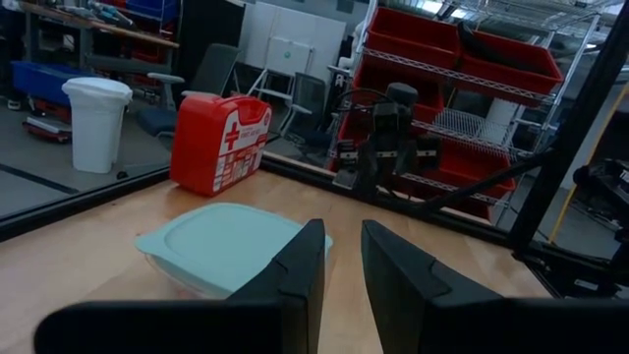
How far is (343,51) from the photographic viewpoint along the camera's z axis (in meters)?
4.92

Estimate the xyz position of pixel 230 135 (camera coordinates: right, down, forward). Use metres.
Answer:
(-0.149, -0.078, 0.551)

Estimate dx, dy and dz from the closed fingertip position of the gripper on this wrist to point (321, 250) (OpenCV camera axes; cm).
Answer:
(-0.9, -0.1, -2.7)

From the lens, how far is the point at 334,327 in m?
0.34

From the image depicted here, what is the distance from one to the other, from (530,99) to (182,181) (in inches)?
75.41

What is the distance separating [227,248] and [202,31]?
400.8 centimetres

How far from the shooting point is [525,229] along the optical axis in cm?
70.2

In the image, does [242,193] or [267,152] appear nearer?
[242,193]

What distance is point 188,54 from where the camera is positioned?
3.61 metres

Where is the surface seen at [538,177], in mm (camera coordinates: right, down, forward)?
(478, -6, 680)

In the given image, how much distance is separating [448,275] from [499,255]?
2.340 feet

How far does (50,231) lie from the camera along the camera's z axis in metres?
0.37

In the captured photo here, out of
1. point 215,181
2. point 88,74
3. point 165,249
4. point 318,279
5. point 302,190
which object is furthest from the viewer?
point 88,74

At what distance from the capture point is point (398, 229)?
656 mm

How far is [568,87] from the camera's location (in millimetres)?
1879

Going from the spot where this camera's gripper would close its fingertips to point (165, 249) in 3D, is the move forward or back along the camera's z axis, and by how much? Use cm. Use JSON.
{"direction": "forward", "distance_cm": 16.5}

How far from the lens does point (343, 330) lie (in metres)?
0.34

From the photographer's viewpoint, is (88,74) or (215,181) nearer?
(215,181)

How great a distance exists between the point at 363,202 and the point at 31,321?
611 mm

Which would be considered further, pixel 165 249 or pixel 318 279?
pixel 165 249

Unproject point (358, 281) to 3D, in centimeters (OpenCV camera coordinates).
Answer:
(5.8, 14.1, 44.2)

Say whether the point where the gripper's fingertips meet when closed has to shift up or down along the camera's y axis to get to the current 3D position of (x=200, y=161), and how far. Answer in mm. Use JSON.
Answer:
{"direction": "up", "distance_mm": 50}

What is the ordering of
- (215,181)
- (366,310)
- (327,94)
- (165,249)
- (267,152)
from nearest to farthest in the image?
(165,249) < (366,310) < (215,181) < (267,152) < (327,94)

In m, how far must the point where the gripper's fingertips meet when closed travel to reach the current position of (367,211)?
0.61

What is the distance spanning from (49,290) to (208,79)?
2223mm

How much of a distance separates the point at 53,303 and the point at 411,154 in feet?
1.67

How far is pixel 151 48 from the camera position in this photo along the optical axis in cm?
379.8
